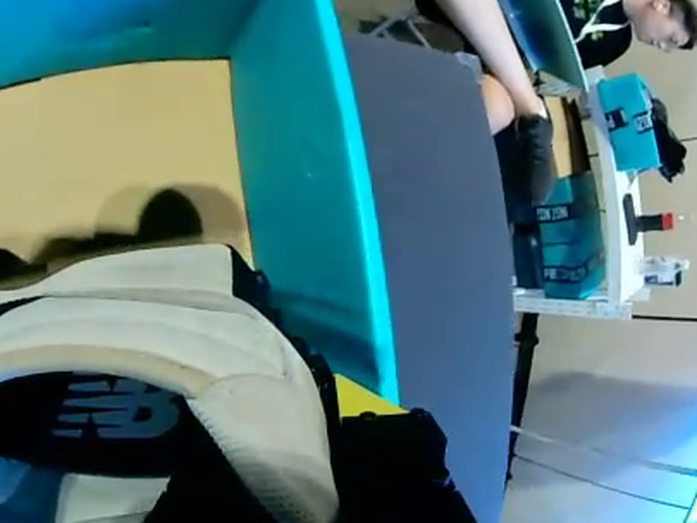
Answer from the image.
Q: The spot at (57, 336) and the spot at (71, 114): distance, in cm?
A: 19.1 cm
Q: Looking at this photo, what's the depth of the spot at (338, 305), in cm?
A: 16.2 cm
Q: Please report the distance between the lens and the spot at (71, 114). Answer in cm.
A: 17.5 cm
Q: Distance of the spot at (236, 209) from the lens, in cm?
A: 24.4 cm
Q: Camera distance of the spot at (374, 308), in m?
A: 0.142 m
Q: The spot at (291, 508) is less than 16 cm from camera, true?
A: yes
